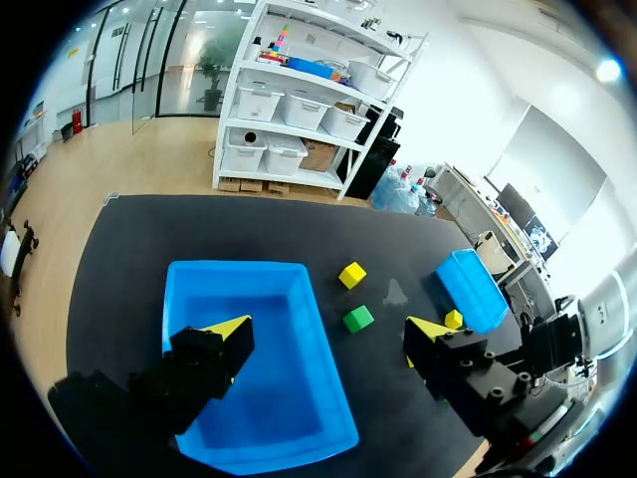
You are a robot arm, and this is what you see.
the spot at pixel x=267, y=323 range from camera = 10.3 inches
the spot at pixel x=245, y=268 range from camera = 9.0 inches
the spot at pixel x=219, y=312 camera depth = 9.4 inches
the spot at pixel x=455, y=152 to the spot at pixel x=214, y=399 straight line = 137.0 inches
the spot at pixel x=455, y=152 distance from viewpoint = 99.2 inches
